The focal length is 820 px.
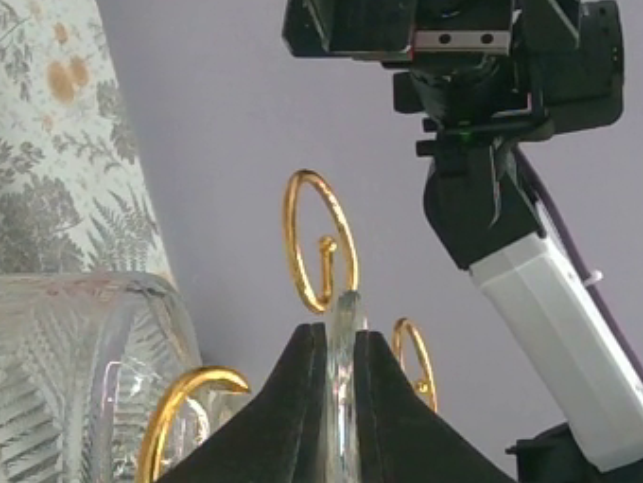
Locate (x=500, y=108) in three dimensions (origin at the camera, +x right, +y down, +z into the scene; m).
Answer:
(0.105, -0.078, 0.472)

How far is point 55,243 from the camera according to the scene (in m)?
0.709

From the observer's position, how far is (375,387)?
4.33 inches

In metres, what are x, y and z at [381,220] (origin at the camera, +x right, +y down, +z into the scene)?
(0.068, -0.023, 0.914)

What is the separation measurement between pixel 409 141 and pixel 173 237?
0.292 meters

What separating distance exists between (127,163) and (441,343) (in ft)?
1.304

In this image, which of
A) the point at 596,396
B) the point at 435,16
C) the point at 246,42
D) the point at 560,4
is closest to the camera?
the point at 560,4

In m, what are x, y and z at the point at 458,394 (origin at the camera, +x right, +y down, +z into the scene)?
(0.158, 0.176, 0.927)

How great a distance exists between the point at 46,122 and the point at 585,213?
1.785 feet

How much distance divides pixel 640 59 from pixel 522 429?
1.384ft

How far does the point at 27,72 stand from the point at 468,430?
60.0 centimetres

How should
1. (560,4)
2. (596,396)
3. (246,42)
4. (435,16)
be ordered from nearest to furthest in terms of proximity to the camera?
(560,4) < (435,16) < (596,396) < (246,42)

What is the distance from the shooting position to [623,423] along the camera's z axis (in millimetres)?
528

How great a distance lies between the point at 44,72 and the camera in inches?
29.35

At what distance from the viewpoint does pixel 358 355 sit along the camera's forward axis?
0.125 meters

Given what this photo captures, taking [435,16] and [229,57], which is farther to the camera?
[229,57]

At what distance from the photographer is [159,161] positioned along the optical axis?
93.9cm

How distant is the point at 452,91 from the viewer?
1.510 ft

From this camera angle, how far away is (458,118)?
0.477 metres

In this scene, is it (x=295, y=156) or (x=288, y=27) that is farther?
(x=295, y=156)

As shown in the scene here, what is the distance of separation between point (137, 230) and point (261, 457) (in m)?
0.783

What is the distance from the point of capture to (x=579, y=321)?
0.511 meters

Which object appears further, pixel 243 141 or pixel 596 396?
pixel 243 141
